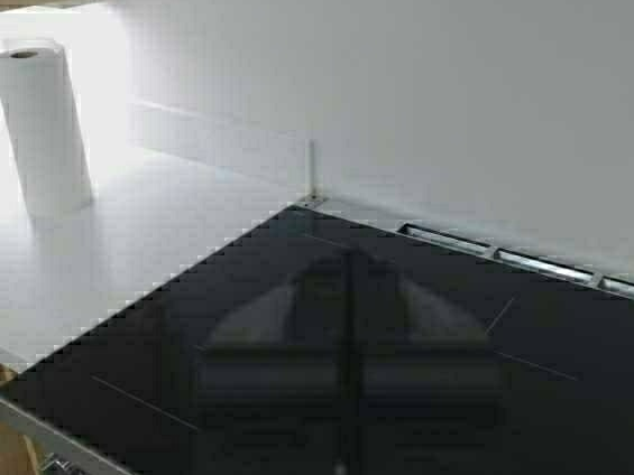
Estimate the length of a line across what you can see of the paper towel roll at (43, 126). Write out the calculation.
True span ≈ 9.7 cm
Edge pixels: (9, 133), (78, 119)
Span in pixels = √((78 - 9)² + (133 - 119)²) = 70 px
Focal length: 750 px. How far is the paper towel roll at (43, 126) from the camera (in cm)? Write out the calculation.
Distance from the camera = focal length × true span / span in pixels = 750 × 9.7 / 70 = 103.9 cm
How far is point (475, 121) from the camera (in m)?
0.992
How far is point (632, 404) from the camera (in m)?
0.751
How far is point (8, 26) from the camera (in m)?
1.305
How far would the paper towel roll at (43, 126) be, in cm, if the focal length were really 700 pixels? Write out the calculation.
Distance from the camera = focal length × true span / span in pixels = 700 × 9.7 / 70 = 97.0 cm
